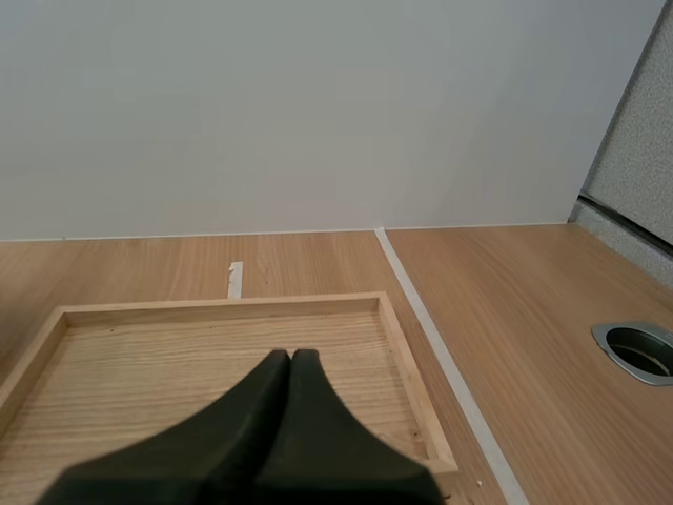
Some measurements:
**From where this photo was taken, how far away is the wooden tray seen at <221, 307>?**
32.4 cm

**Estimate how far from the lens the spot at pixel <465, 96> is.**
41.6 cm

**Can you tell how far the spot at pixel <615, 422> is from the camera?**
28.2 cm

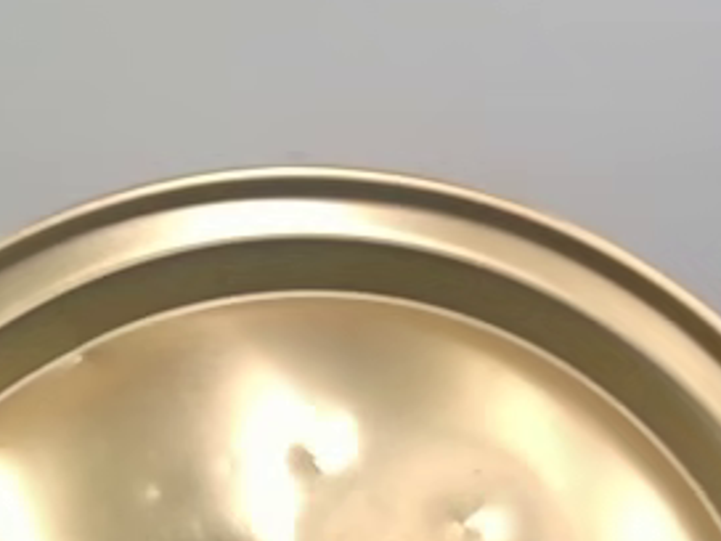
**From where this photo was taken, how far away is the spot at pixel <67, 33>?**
43.0 cm

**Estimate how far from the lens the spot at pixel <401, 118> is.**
40.7 cm

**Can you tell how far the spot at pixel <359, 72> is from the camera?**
41.4 cm

